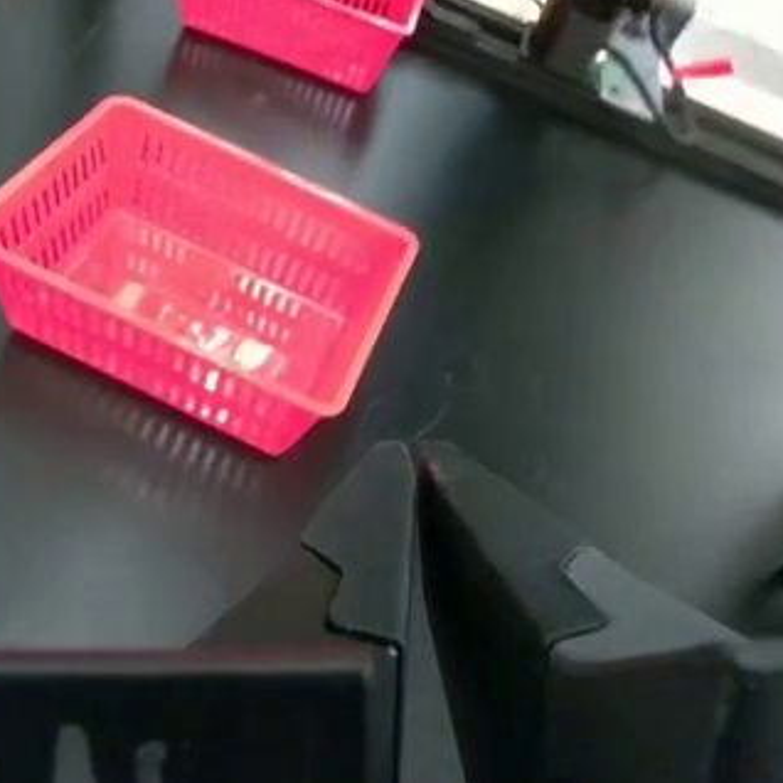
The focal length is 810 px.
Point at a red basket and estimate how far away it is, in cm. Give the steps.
Position in the image: (198, 272)
Edges: (122, 380), (233, 147)
Size in pixels = √((233 - 122)² + (380 - 147)²) = 258 px
Real size ≈ 11.2 cm
Distance = focal length · real size / size in pixels = 810 · 11.2 / 258 = 35.2 cm
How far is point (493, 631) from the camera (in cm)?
7.2
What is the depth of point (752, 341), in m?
0.48
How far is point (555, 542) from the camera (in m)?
0.07
